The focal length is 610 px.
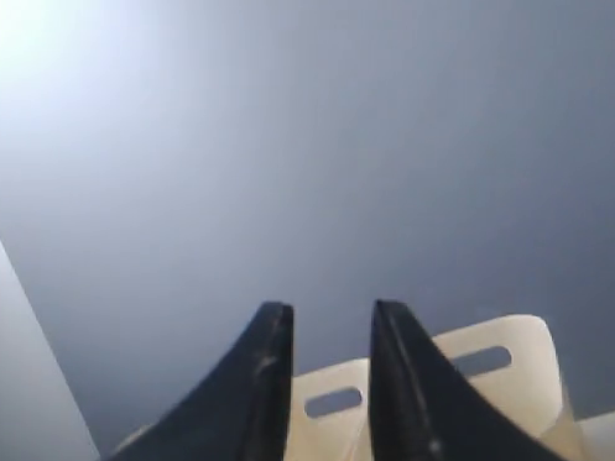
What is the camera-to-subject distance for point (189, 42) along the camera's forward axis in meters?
1.015

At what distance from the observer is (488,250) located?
96.9 centimetres

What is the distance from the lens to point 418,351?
0.097 metres

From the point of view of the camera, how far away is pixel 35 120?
113.8 centimetres

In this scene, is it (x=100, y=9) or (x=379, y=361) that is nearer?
(x=379, y=361)

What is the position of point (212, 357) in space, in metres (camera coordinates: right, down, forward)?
(-0.176, 0.235, 1.172)

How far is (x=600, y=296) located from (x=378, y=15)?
1.816ft

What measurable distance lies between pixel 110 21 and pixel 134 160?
241mm

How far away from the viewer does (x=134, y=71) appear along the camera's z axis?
1.056 meters

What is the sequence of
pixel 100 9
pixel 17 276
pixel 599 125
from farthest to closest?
pixel 17 276 > pixel 100 9 > pixel 599 125

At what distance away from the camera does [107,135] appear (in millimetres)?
1108

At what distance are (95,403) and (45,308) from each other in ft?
0.707

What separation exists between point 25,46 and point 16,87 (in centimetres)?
7.8

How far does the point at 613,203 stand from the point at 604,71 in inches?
7.73

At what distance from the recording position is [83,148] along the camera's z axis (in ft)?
3.705

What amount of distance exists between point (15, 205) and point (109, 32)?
40.2 centimetres

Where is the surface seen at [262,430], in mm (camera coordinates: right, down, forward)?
(-6, 26, 82)

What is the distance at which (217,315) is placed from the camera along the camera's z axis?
1147mm

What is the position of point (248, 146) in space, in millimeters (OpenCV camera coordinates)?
(-102, -144, 1041)

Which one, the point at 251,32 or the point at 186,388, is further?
the point at 186,388

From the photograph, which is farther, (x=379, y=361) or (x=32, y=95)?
(x=32, y=95)

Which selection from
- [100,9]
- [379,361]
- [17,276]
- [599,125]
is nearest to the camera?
[379,361]

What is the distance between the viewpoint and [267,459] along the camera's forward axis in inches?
3.49
